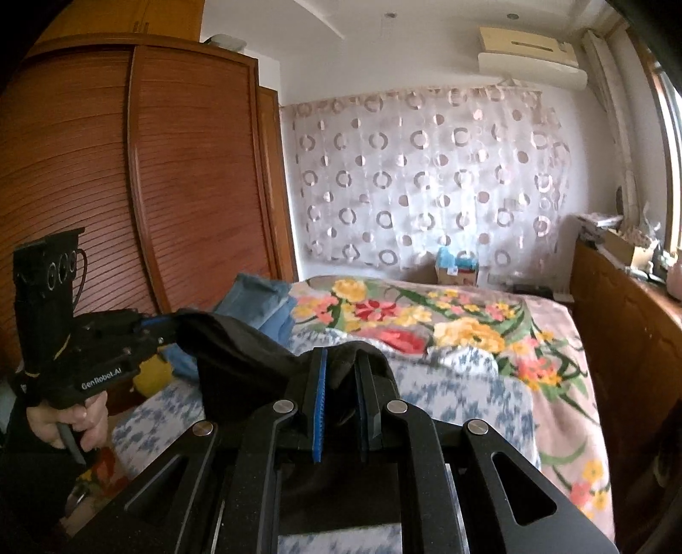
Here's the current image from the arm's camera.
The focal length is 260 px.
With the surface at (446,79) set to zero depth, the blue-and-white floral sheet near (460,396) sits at -0.97 m.
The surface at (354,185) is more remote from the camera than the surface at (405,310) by 0.87 m.
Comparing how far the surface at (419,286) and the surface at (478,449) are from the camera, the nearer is the surface at (478,449).
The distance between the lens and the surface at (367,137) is 1.81 m.
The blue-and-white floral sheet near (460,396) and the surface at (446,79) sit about 2.07 m from each other.
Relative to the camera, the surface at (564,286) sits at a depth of 1.56 m.
